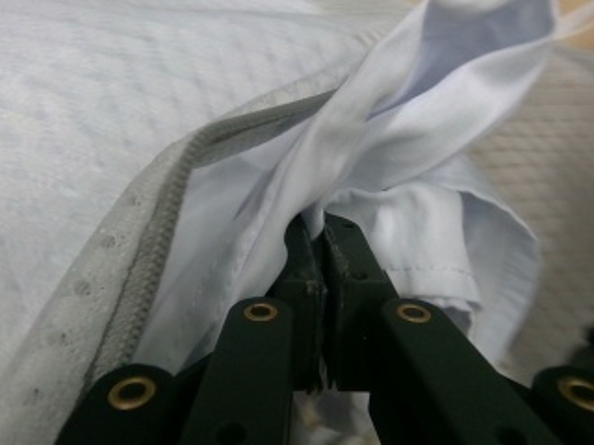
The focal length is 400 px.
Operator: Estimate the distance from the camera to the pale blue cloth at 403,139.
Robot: 4.6 inches
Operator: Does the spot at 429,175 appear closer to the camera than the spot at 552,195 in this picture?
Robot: Yes
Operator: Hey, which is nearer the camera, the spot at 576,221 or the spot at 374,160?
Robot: The spot at 374,160
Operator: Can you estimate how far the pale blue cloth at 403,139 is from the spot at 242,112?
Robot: 2.9 inches
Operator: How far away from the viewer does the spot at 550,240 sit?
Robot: 5.8 inches
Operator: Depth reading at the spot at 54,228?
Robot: 5.7 inches
